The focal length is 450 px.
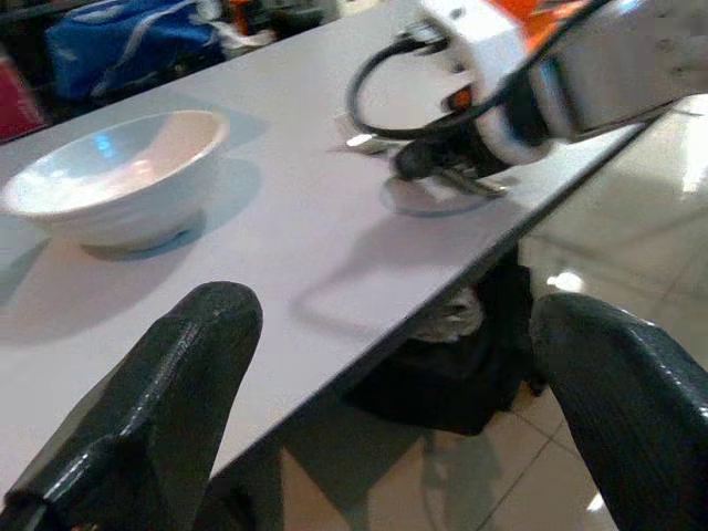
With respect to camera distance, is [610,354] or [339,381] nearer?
[610,354]

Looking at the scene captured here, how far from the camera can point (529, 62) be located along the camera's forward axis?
0.713ft

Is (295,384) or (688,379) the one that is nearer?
(688,379)

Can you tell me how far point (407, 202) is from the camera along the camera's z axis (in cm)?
31.0

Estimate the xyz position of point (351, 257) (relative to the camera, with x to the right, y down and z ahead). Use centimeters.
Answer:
(-0.4, -0.5, 27.9)

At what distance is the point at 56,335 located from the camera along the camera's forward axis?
26.6 cm

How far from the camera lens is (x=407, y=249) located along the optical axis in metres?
0.275

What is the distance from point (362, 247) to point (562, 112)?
133mm

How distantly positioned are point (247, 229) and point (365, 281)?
10.9 cm

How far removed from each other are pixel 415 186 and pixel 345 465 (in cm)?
66.8

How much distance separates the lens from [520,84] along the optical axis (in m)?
0.228

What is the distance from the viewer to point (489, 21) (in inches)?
9.49

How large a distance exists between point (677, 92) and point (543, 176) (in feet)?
0.405

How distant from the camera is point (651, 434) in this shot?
0.210ft

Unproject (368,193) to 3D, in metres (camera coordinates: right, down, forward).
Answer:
(0.009, -0.053, 0.329)

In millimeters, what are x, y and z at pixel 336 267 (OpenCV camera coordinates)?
(-12, 1, 274)

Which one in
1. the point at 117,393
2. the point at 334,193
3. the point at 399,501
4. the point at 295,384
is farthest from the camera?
the point at 399,501

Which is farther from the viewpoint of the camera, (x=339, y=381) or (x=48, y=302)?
(x=48, y=302)

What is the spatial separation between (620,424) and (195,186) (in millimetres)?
279

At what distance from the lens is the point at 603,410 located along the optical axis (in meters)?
0.075

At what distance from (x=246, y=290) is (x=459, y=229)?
208mm

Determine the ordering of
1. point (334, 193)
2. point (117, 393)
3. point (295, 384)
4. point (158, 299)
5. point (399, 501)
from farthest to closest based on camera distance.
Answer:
point (399, 501) → point (334, 193) → point (158, 299) → point (295, 384) → point (117, 393)

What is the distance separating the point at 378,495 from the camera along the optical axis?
80.4cm
